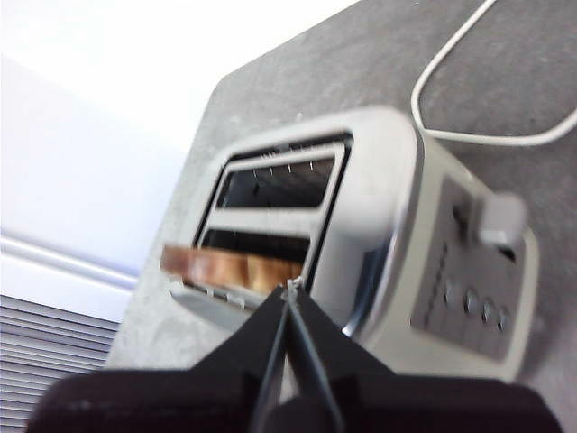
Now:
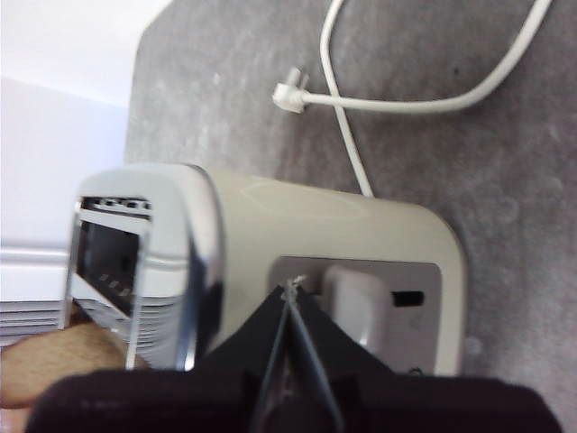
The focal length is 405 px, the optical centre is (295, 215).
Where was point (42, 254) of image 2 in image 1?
[71, 258]
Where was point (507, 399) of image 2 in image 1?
on the gripper
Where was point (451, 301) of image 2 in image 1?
[529, 272]
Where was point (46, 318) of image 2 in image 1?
[54, 323]
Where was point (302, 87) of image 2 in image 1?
hidden
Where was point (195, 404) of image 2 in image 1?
on the gripper
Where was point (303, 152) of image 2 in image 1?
hidden
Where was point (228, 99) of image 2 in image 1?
hidden
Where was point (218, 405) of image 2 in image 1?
on the gripper
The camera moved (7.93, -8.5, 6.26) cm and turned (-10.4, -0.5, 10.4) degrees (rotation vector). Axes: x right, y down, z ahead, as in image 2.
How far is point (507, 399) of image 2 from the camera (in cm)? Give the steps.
Match in image 1: it moves with the camera, so can't triangulate
Depth ≈ 5.6 cm
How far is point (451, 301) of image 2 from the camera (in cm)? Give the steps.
Match in image 1: (529, 272)
Lens distortion: small
With the camera's turn undone = (529, 272) rotated by (10.4, 0.5, -10.4) degrees = (534, 155)
Parallax in y = 155 − 301 = -146 px
Pixels from centre = 155 − 215 = -60 px
Depth = (focal length × move down − pixels from centre × move ahead) ÷ parallax = (405 × (-8.5) − (-60) × 6.26) ÷ (-146) = (-3442.5 − (-375.6)) ÷ (-146) = -3066.9 ÷ (-146) = 21.0 cm
